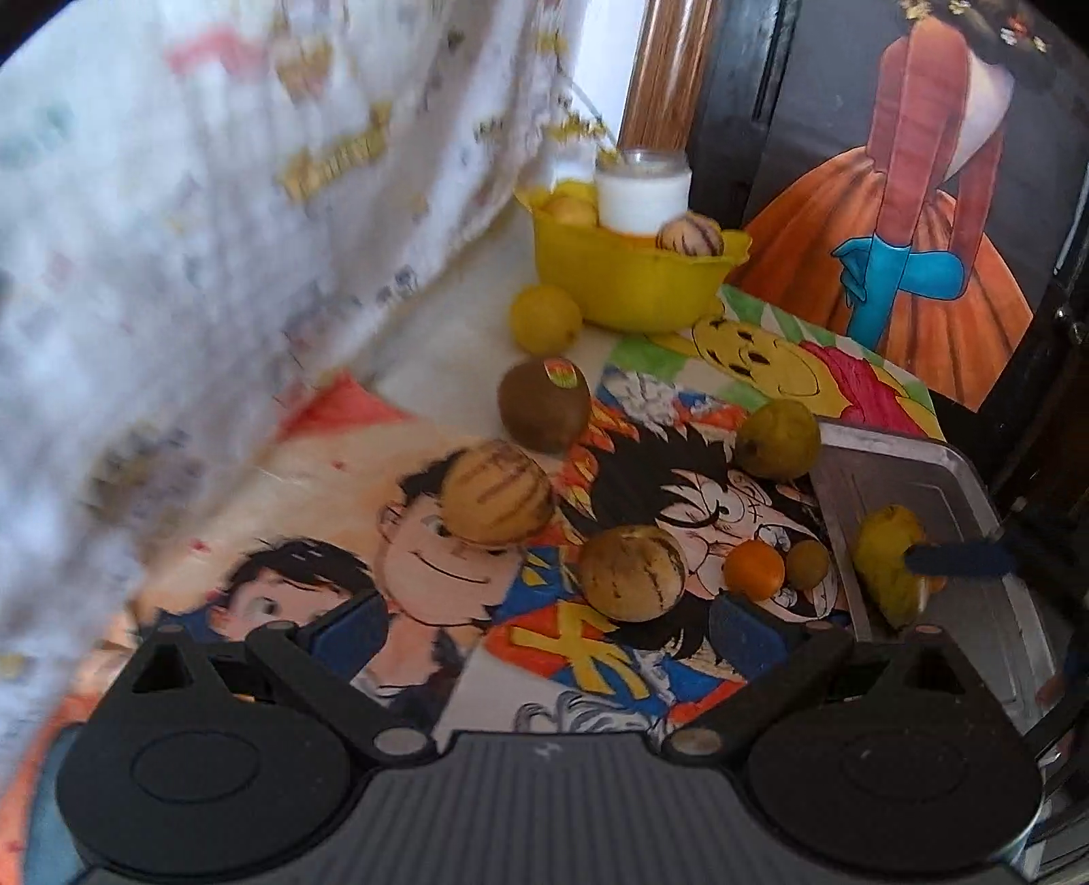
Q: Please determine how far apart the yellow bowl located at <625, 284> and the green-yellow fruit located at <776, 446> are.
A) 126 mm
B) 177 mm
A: B
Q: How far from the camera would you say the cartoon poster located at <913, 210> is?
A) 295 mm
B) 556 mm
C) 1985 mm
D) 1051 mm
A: B
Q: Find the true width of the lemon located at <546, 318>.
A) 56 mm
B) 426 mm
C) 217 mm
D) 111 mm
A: A
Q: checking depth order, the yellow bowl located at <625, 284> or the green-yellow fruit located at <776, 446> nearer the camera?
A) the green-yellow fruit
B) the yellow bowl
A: A
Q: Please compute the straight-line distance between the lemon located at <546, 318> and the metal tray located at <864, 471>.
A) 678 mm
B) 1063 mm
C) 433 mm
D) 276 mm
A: D
